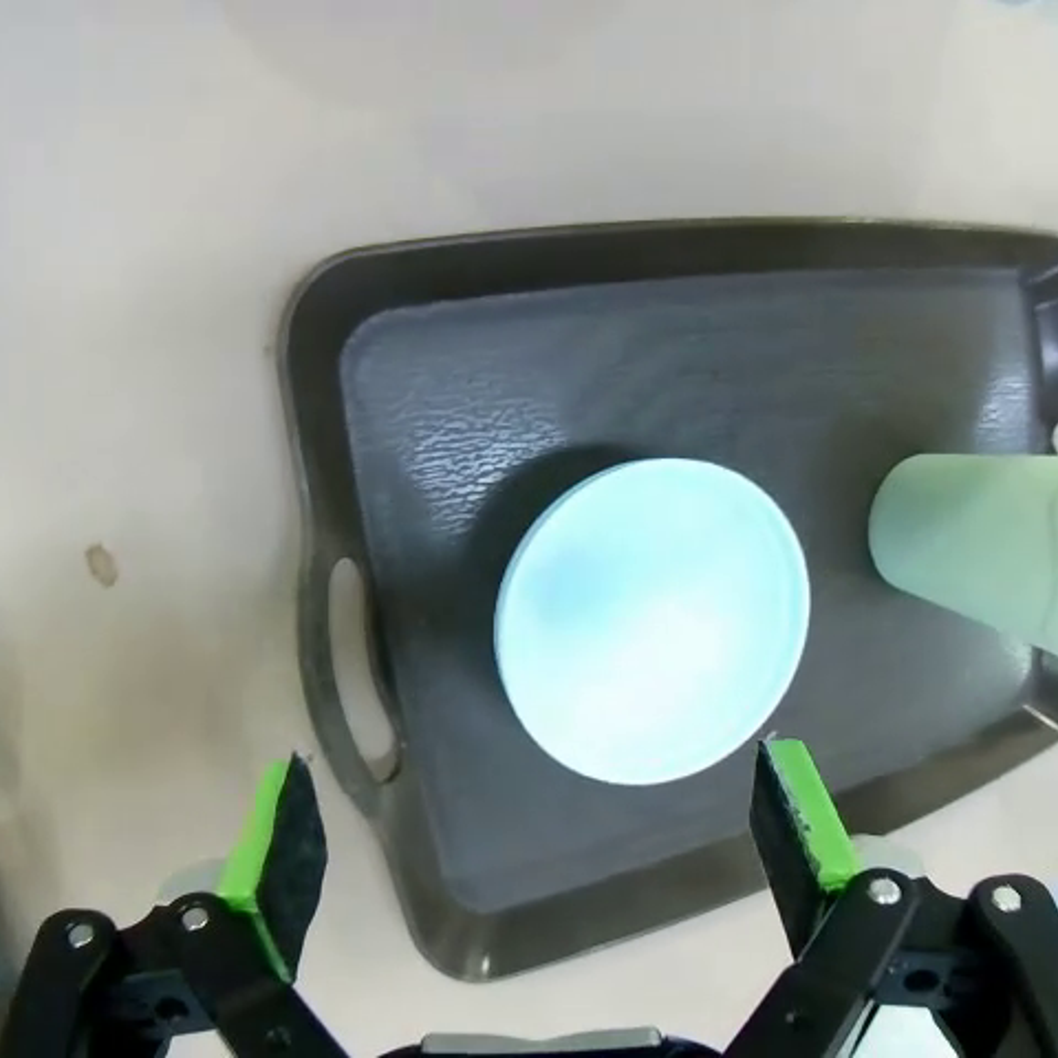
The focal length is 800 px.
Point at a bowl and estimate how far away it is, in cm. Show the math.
Pixel: (653, 620)
Edge pixels: (652, 459), (652, 783)
Size in pixels = 783 - 459 = 324 px
True size: about 11.2 cm
Depth = focal length * true size / size in pixels = 800 * 11.2 / 324 = 27.7 cm
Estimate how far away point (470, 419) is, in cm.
28.7
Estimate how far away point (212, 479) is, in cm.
26.0
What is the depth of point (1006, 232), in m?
0.34
